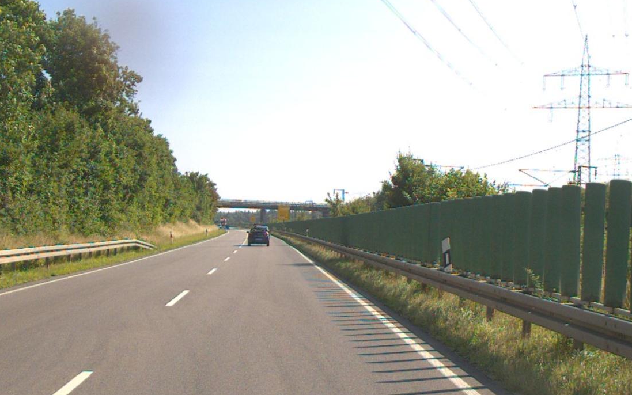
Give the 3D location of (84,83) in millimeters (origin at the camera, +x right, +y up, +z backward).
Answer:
(-13641, 6410, -54608)

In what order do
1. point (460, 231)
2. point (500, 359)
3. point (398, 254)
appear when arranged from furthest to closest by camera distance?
point (398, 254) > point (460, 231) > point (500, 359)

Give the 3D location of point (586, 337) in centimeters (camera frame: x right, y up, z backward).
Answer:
(259, -127, -892)

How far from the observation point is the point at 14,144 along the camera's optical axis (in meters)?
35.3

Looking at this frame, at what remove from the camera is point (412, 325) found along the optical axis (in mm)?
14353

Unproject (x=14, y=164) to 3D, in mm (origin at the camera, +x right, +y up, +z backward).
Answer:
(-11598, 1204, -35579)

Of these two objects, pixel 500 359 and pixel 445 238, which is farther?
pixel 445 238

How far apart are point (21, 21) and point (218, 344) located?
29.0m

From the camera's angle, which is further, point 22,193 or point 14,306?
point 22,193

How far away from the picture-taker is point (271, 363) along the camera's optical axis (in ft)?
33.4

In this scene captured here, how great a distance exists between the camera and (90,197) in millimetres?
52225

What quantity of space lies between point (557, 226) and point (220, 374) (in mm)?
4450

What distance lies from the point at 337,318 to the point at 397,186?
82.0 feet

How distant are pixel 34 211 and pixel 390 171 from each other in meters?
15.3

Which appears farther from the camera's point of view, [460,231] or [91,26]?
[91,26]

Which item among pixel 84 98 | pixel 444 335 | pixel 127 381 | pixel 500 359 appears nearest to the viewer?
pixel 127 381

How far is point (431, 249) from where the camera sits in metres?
19.1

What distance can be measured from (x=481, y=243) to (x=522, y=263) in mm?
2584

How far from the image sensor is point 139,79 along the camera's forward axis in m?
60.0

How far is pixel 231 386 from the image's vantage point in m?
8.71

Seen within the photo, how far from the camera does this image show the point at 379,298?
19623mm

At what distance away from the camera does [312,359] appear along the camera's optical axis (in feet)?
34.6

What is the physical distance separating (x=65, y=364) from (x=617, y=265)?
580 centimetres
